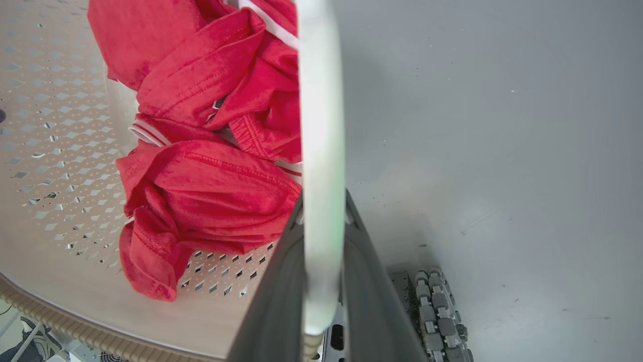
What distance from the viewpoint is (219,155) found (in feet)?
0.654

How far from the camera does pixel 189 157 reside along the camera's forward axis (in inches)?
7.71
